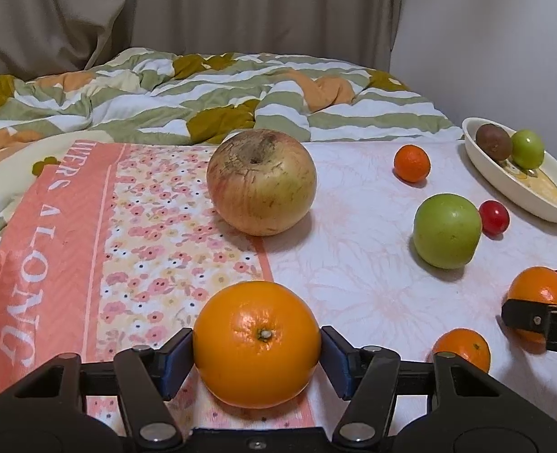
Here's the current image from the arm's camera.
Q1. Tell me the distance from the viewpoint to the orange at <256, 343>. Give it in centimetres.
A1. 12.1 centimetres

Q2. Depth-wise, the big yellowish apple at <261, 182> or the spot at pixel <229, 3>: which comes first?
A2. the big yellowish apple at <261, 182>

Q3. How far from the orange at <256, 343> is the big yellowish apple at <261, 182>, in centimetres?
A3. 10.1 centimetres

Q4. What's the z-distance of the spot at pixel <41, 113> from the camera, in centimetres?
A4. 67.2 centimetres

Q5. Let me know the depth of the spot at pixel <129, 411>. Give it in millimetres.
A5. 64 millimetres

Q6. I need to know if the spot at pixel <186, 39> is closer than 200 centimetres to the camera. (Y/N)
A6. Y

